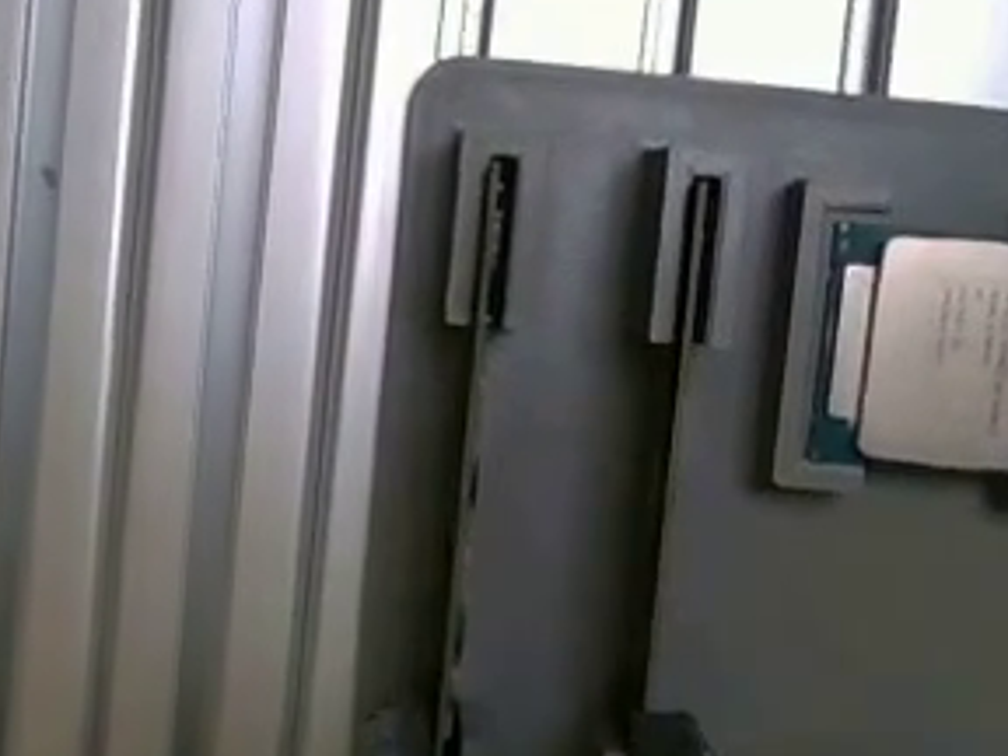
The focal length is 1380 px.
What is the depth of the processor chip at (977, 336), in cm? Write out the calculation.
Actual span ≈ 4.2 cm
Endpoints: (964, 471), (986, 244)
Span in pixels = √((986 − 964)² + (471 − 244)²) = 228 px
Depth = focal length × actual span / span in pixels = 1380 × 4.2 / 228 = 25.4 cm
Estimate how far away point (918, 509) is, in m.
0.270
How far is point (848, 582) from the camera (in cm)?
27.1
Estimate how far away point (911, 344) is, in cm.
25.4
